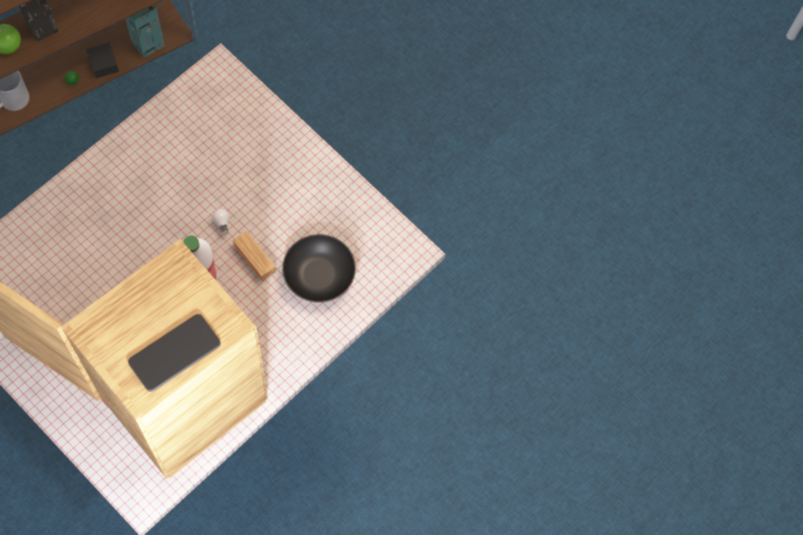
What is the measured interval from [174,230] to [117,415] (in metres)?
0.422

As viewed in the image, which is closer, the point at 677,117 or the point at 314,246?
the point at 314,246

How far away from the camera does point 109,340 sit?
2.281 metres

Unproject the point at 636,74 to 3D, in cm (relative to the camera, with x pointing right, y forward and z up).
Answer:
(68.5, 403.5, 56.3)

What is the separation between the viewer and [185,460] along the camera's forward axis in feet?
8.556

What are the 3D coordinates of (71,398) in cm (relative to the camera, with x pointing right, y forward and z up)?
(-64.0, 268.1, -25.4)

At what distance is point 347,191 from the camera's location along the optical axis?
2.869 m

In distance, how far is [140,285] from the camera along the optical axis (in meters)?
2.319

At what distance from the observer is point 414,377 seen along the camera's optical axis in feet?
12.025

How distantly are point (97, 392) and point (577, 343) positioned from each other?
1.511 metres

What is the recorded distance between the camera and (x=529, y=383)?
3.674m

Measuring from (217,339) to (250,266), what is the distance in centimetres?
52.7

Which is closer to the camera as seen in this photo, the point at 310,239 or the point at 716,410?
the point at 310,239

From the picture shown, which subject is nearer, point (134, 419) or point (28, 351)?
point (134, 419)

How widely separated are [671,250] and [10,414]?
183.1 cm

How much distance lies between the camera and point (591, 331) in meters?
3.735

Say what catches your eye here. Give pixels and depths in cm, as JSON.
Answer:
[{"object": "bulb", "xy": [221, 221], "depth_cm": 280.1}, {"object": "bowl", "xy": [319, 268], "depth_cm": 279.8}]

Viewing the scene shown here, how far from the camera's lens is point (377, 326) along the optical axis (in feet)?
12.183
